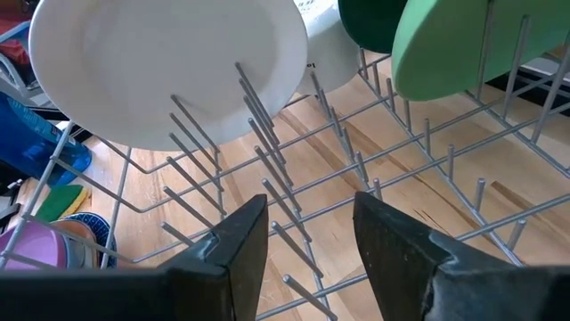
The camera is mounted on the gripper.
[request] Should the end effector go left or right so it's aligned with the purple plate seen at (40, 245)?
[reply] I'm going with left.
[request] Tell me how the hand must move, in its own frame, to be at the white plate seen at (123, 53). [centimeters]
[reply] Move the gripper 14.3 cm left, 5.4 cm up and 15.5 cm forward.
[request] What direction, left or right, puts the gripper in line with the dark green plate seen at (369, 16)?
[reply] The answer is right.
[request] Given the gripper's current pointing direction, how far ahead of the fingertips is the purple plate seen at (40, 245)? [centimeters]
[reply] Looks like 18.3 cm.
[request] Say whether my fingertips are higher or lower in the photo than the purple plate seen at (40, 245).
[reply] The fingertips are higher in the photo.
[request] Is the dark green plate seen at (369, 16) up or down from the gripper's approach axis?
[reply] You'd move up.
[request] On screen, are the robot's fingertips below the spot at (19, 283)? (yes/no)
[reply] No.
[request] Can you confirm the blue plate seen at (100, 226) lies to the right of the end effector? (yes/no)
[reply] no
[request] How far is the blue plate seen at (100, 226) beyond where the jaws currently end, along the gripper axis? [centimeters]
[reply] Roughly 20.9 cm ahead of the tips.
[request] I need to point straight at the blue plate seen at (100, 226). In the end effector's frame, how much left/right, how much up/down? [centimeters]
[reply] To center the blue plate seen at (100, 226) on the tool axis, the gripper moves 24.0 cm left and 15.0 cm down.
